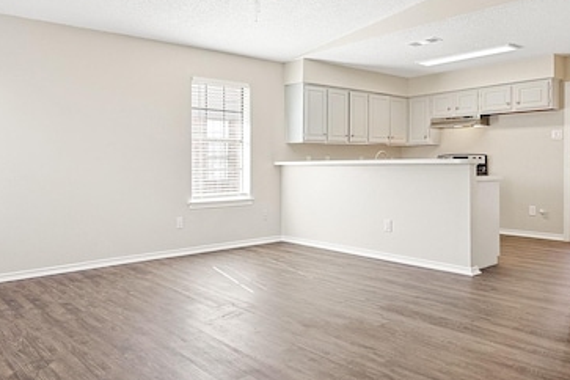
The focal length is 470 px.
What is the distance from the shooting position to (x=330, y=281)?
14.2ft

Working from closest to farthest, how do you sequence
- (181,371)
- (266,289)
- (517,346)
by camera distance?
(181,371) < (517,346) < (266,289)

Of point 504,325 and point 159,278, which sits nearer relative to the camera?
point 504,325

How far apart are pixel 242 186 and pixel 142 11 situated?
2632 millimetres

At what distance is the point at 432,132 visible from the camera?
805 cm

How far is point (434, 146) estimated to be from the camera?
27.0 ft

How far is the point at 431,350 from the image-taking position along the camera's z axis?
280 centimetres

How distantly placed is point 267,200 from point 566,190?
13.3 ft

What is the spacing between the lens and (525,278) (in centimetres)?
457

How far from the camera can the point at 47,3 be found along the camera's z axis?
12.7 ft

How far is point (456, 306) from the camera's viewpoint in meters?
3.64

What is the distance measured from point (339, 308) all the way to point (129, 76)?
3.28 meters

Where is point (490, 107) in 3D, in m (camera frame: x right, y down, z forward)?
(3.00, -1.24, 7.18)

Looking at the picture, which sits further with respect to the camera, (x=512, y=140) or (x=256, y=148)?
(x=512, y=140)

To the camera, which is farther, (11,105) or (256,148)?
(256,148)

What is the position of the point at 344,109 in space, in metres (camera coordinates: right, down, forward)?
(0.85, -1.21, 6.94)

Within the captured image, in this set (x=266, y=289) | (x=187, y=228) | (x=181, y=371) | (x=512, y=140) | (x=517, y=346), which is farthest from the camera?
(x=512, y=140)

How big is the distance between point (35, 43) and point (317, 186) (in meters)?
3.60

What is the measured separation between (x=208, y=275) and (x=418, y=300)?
1899 millimetres

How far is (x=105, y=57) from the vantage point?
15.5 ft

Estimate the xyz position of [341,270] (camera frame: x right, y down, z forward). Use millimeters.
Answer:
(533, 781, 4734)

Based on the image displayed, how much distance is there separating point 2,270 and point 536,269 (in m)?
5.16

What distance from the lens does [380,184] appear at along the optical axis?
17.5 ft
